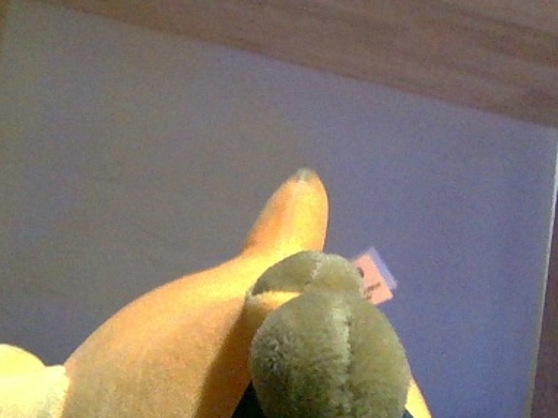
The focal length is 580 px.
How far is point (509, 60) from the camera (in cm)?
46.8
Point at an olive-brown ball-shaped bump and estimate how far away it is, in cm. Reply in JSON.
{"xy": [330, 369], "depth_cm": 7.1}
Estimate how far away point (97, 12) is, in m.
0.48
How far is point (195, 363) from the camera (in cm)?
12.1
